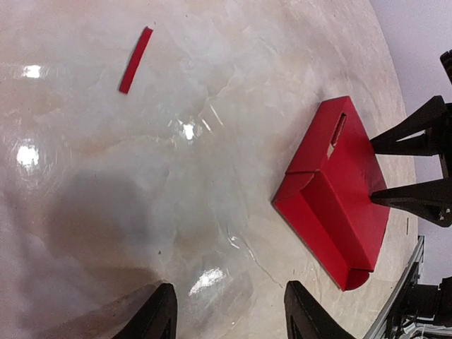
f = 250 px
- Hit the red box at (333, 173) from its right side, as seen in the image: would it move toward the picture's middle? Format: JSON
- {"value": "yes"}
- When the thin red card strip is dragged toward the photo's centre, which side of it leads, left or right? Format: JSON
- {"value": "right"}
